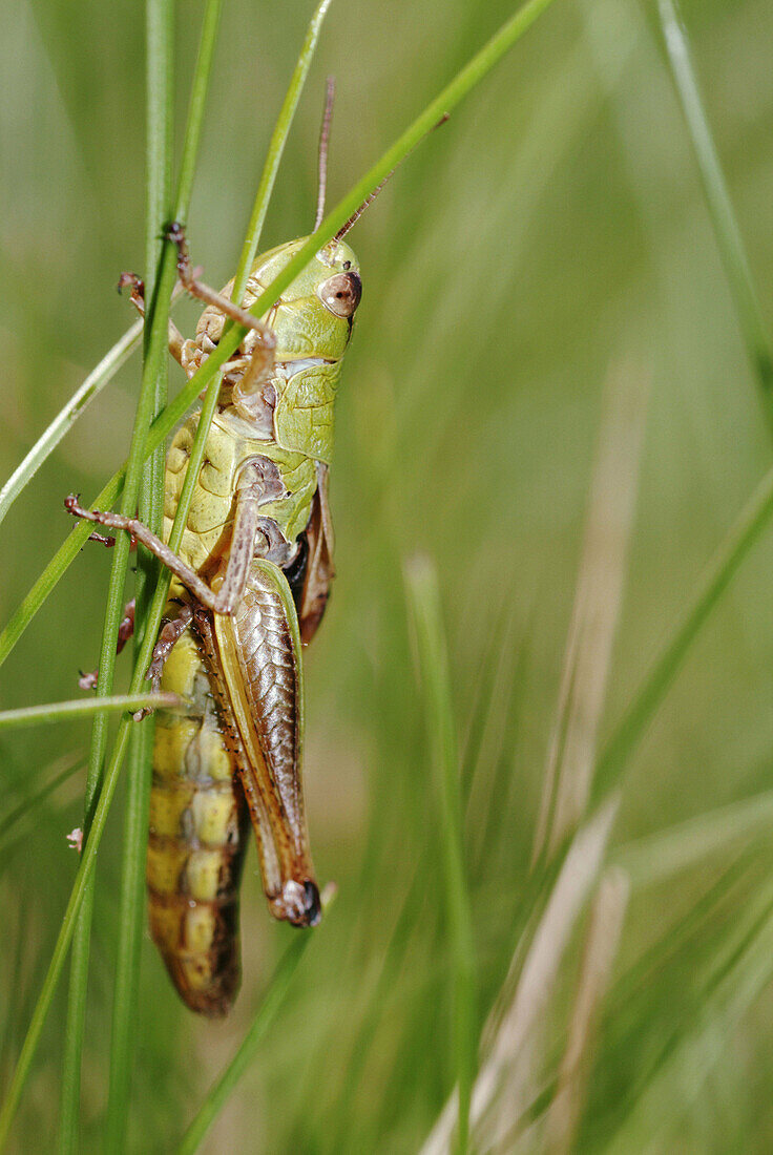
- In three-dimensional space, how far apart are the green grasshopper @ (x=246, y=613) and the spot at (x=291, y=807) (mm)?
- The green grasshopper @ (x=246, y=613) and the spot at (x=291, y=807) are 5 mm apart.
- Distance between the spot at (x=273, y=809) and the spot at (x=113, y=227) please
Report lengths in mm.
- As the crow flies, the spot at (x=273, y=809) to the spot at (x=113, y=227) is 22 mm.
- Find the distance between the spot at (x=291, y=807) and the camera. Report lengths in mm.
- The distance between the camera and the spot at (x=291, y=807) comes out to 30 mm.
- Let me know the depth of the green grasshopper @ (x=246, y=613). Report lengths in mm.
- The green grasshopper @ (x=246, y=613) has a depth from the camera of 30 mm.
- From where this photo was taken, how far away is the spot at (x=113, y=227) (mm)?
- The spot at (x=113, y=227) lies at roughly 42 mm from the camera.
